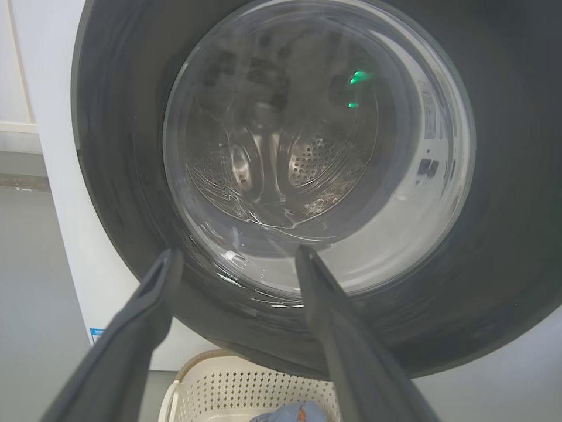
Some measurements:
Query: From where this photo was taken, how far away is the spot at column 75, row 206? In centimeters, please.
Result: About 33.8 centimeters.
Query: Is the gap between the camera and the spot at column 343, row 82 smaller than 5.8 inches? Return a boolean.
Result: false
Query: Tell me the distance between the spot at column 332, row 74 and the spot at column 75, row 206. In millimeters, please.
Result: Roughly 355 millimeters in a straight line.
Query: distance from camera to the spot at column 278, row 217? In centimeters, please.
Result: Depth: 43.8 centimeters.
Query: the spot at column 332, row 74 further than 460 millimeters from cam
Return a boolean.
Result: false
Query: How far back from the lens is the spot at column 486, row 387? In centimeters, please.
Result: Around 64.5 centimeters.
